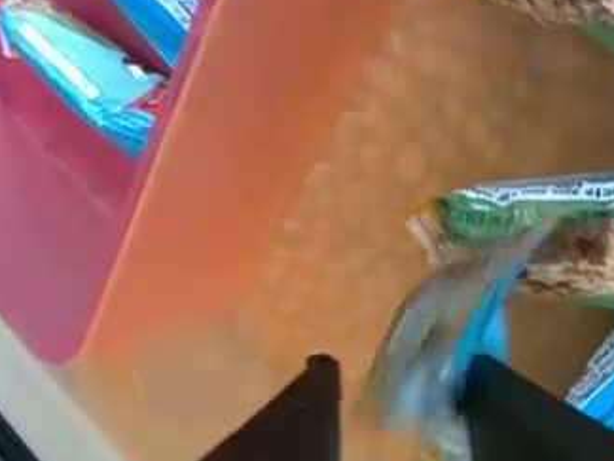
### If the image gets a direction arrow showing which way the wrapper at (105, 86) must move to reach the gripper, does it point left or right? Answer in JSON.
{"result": "right"}

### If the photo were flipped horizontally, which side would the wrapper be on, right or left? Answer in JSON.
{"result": "right"}

